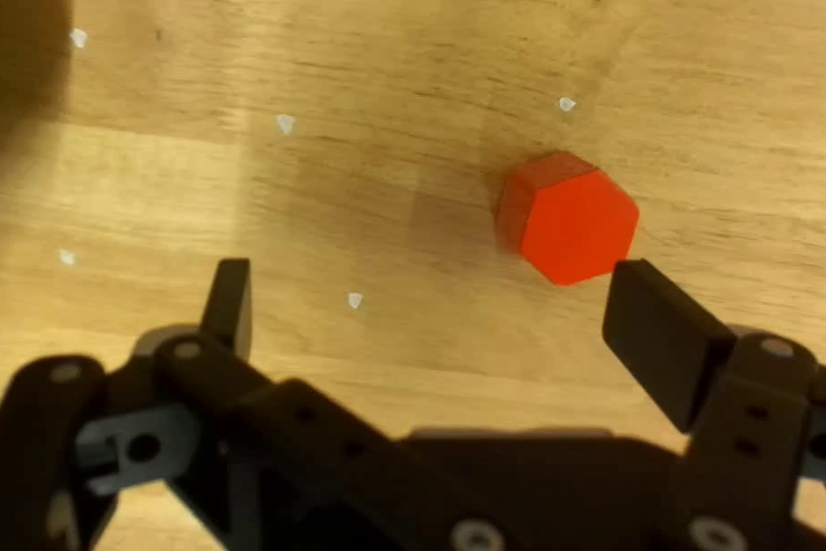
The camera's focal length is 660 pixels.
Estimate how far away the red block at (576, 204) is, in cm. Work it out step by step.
Physical size ~ 3.4 cm
Edge pixels: (529, 261), (603, 173)
Apparent size = sqrt((603 - 529)**2 + (261 - 173)**2) = 115 px
Depth = focal length * physical size / apparent size = 660 * 3.4 / 115 = 19.5 cm
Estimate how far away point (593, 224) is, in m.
0.204
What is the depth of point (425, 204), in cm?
23.3
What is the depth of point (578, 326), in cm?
24.7
